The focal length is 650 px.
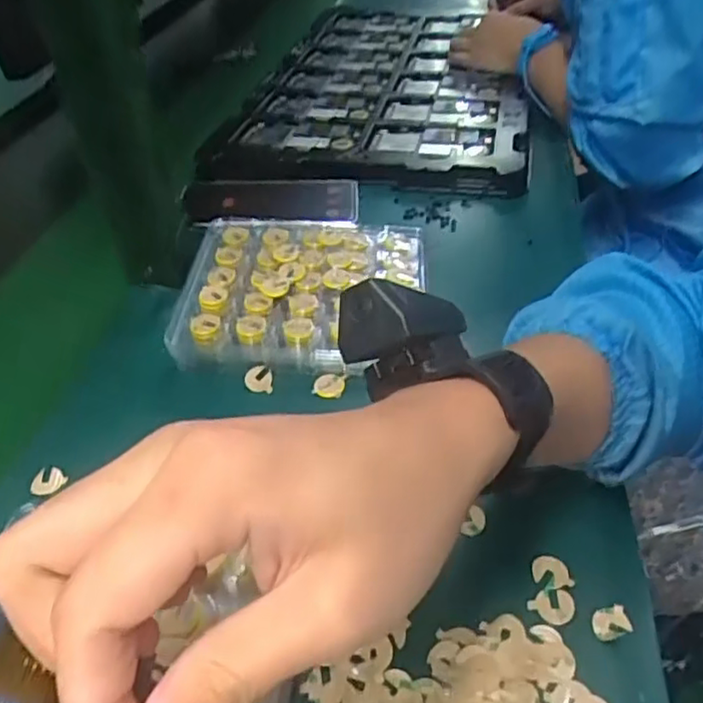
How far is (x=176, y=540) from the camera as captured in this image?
0.163 m

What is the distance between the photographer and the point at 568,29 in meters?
0.727

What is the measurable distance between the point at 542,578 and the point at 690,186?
518 mm

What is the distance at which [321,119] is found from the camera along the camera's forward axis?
71.9cm

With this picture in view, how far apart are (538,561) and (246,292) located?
259mm

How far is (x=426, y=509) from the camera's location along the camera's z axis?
0.645ft

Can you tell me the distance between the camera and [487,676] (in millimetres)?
288

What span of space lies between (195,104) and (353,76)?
0.265 metres

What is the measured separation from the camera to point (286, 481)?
0.172 m

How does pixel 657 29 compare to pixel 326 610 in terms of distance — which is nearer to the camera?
pixel 326 610

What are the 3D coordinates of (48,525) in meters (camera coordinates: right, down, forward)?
(-0.079, 0.046, 0.172)

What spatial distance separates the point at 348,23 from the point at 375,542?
98.5 cm

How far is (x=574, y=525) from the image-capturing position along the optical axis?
338 millimetres

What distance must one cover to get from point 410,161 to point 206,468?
531 millimetres

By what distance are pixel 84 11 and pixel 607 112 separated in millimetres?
451

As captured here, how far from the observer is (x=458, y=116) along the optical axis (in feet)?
2.328

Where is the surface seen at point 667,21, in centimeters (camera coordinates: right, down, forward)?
(26.1, -27.3, 52.7)

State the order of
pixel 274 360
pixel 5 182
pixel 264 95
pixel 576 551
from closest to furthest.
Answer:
1. pixel 576 551
2. pixel 274 360
3. pixel 5 182
4. pixel 264 95

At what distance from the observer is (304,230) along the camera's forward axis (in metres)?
0.504

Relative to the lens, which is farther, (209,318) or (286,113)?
(286,113)

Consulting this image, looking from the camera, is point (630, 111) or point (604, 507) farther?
point (630, 111)

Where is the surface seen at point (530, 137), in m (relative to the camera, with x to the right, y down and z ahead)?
(0.186, -0.223, 0.667)

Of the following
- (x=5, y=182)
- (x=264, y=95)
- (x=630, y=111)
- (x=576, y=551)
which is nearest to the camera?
(x=576, y=551)
